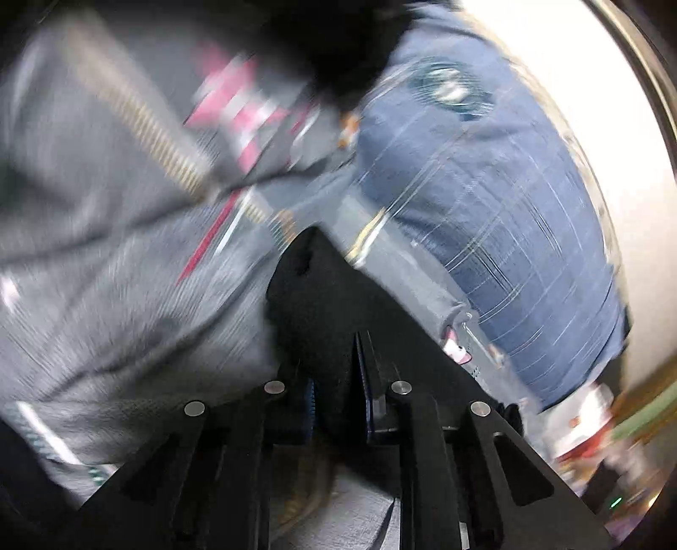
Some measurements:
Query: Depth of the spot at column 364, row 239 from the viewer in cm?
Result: Roughly 27.4 cm
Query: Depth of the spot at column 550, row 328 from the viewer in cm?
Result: Roughly 44.3 cm
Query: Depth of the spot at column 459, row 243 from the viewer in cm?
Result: Roughly 41.4 cm
